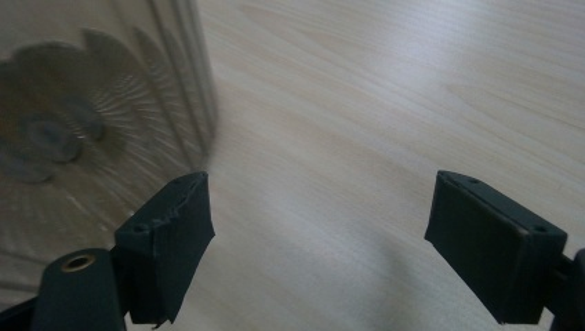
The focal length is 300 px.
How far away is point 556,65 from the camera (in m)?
0.173

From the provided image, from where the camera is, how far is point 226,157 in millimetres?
143

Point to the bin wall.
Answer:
[88, 117]

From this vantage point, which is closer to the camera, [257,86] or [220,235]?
[220,235]

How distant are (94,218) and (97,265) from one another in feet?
0.154

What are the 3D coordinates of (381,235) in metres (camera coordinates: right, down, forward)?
(0.037, 0.028, 0.123)

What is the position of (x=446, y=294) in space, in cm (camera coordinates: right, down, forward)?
(5.8, 4.8, 11.1)

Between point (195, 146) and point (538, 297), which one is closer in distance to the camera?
point (538, 297)

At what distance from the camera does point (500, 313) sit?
6.9 cm

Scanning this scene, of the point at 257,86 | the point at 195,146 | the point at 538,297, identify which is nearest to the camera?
the point at 538,297

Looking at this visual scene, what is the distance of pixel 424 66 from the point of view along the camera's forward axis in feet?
0.570

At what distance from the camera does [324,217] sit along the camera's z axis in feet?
0.418

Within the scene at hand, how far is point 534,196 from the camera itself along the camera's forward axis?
13.1 cm

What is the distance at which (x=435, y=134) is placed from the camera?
0.149m

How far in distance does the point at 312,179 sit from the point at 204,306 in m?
0.067

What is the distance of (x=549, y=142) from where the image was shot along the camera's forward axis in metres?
0.145

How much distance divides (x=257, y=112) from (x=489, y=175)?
0.378ft
